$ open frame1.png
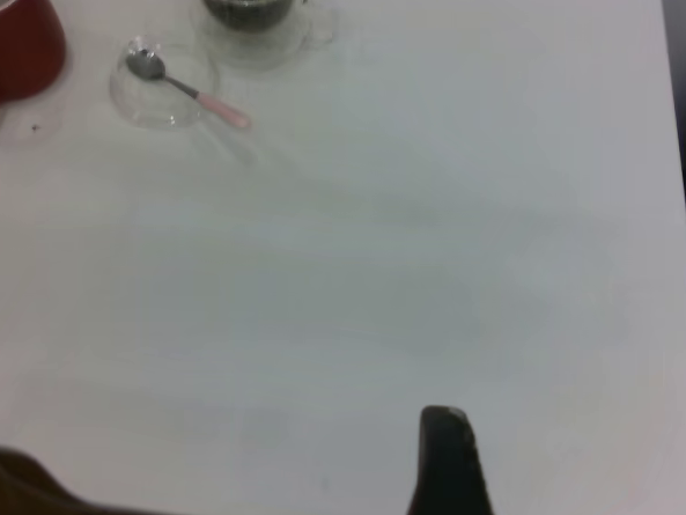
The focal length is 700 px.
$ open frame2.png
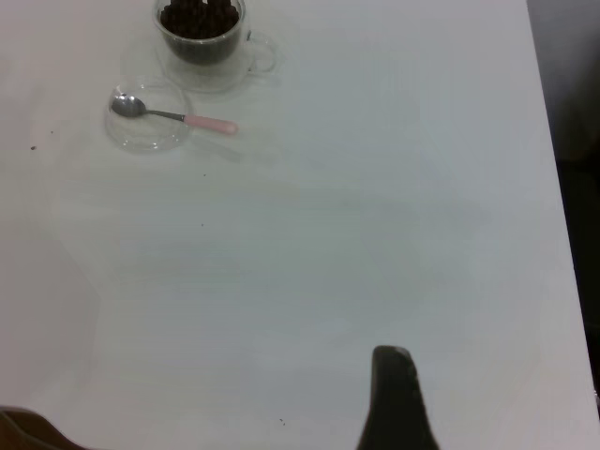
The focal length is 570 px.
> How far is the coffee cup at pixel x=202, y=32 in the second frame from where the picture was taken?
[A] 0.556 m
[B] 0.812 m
A
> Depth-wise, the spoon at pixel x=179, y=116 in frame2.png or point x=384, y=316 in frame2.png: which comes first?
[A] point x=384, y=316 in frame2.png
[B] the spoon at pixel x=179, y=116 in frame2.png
A
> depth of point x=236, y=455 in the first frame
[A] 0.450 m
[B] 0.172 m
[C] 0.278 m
A
